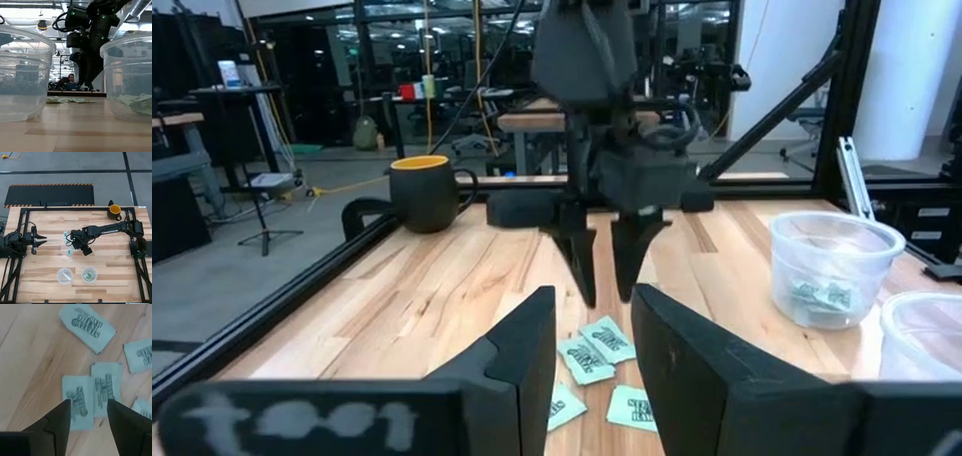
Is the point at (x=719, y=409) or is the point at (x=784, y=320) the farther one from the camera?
The point at (x=784, y=320).
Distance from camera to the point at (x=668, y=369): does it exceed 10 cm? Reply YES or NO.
NO.
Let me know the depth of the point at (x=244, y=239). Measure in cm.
285.1 cm.
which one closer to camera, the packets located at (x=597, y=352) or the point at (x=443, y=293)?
The packets located at (x=597, y=352).
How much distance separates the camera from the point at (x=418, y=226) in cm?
62.7 cm.
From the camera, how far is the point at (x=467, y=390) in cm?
3.5 cm.
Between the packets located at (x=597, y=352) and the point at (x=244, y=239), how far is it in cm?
335.5 cm.
